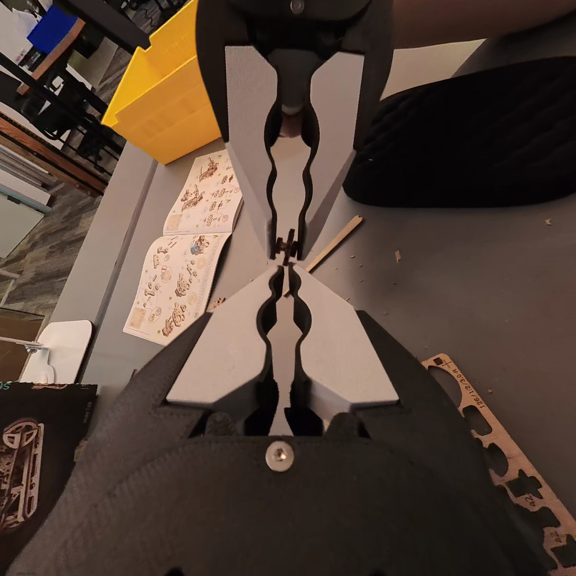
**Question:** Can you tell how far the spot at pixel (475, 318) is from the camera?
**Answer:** The camera's distance to the spot at pixel (475, 318) comes out to 6 inches.

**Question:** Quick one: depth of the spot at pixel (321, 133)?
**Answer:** The spot at pixel (321, 133) is at a depth of 5 inches.

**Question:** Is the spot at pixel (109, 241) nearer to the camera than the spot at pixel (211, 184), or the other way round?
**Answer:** In the depth comparison of the spot at pixel (211, 184) and the spot at pixel (109, 241), the closer one is the spot at pixel (211, 184).

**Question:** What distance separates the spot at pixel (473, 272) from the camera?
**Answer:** The spot at pixel (473, 272) lies at roughly 7 inches from the camera.

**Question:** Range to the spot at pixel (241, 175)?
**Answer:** The z-distance from the camera to the spot at pixel (241, 175) is 5 inches.

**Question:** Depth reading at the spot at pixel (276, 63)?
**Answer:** The picture puts the spot at pixel (276, 63) at a depth of 5 inches.

